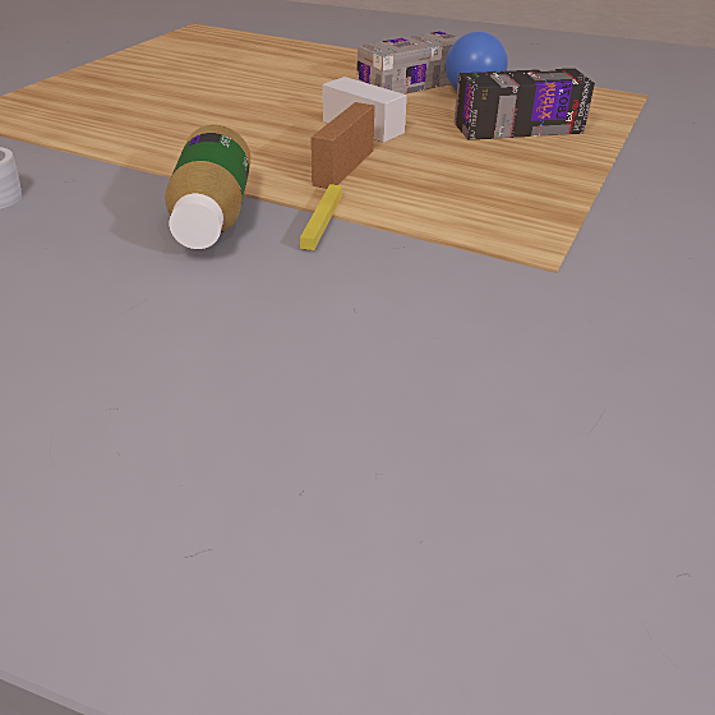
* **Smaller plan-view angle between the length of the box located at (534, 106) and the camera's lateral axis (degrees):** 11
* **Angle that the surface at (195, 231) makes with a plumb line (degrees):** 0
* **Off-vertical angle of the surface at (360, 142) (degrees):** 0
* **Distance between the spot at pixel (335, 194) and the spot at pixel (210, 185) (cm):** 9.9
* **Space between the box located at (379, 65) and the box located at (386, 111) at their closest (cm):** 5.2
